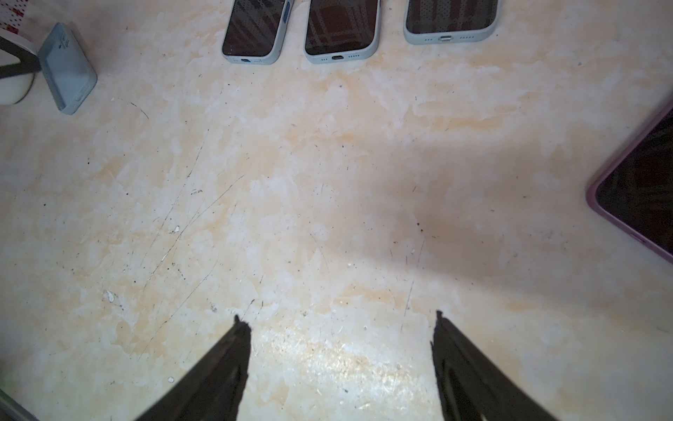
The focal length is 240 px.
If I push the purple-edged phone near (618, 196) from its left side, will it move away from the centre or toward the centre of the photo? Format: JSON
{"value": "away from the centre"}
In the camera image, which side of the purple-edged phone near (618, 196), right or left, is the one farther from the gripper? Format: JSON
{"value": "right"}
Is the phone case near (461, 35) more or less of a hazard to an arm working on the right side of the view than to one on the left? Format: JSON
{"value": "more"}
